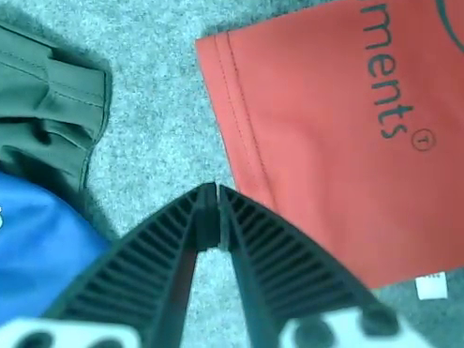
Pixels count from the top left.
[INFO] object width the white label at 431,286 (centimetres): 1.6
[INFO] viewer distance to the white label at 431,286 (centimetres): 23.4
